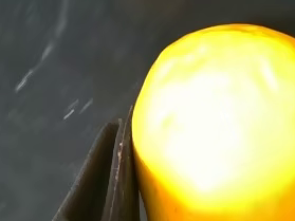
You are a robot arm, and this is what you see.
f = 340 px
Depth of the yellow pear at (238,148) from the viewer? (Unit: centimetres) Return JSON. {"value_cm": 8.3}
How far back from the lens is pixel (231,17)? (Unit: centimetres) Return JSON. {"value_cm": 15.2}
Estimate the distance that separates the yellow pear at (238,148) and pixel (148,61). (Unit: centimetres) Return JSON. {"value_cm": 9.4}
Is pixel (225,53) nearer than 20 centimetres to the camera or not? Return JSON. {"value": true}
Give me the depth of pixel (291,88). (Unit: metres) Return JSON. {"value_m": 0.087}
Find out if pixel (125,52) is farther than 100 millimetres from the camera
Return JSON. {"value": true}
